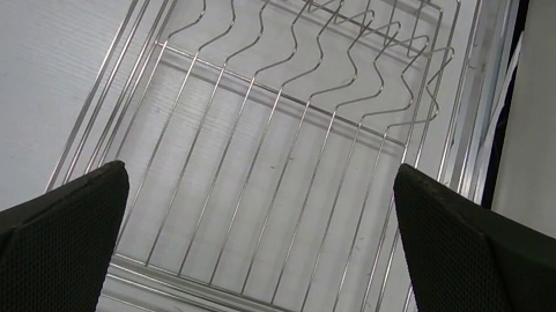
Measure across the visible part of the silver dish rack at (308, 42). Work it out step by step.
Physical span ≈ 44.5 cm
Opposite edges: (112, 46), (476, 159)
Span in pixels = sqrt((476 - 112)^2 + (159 - 46)^2) = 381 px
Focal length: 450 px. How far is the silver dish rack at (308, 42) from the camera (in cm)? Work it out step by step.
Distance = focal length * physical span / span in pixels = 450 * 44.5 / 381 = 52.6 cm
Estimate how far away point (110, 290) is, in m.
0.408
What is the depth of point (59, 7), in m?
0.440
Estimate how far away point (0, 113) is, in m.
0.411
